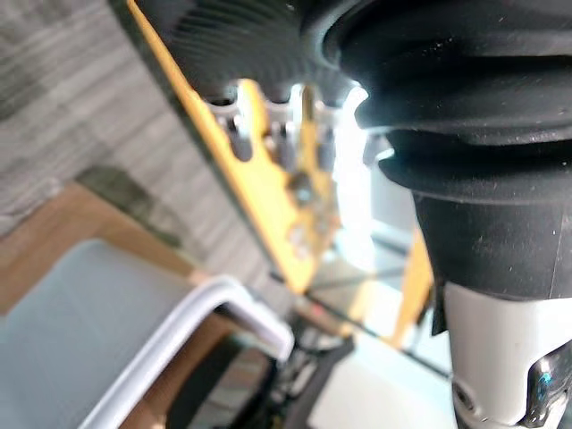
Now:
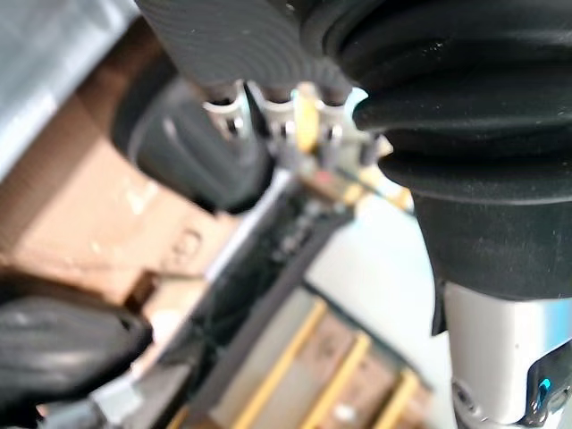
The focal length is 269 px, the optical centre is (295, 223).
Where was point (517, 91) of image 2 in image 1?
on the gripper
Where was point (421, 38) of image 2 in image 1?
on the gripper
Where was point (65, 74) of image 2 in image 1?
[133, 395]
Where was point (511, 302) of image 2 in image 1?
on the gripper
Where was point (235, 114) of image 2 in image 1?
on the gripper
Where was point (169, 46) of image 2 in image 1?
on the gripper
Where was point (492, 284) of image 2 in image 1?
on the gripper
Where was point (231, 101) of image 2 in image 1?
on the gripper
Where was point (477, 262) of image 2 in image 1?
on the gripper
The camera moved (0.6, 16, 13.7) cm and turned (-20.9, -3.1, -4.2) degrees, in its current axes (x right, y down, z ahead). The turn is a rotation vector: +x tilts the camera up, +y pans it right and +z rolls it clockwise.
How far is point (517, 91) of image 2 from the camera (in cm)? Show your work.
Match in image 1: it moves with the camera, so can't triangulate
Depth ≈ 4.4 cm
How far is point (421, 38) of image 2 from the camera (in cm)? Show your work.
Match in image 1: it moves with the camera, so can't triangulate
Depth ≈ 5.1 cm
